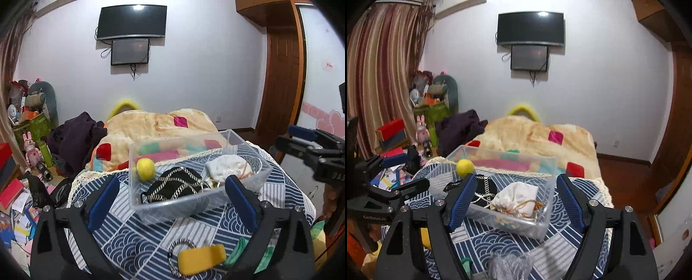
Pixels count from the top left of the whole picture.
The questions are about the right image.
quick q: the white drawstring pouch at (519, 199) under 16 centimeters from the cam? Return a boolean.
false
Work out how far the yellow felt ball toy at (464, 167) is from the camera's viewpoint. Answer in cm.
31.8 centimeters
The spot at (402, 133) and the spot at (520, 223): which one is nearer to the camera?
the spot at (520, 223)
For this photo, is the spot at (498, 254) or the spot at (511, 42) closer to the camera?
the spot at (498, 254)
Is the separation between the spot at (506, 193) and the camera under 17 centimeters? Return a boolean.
false
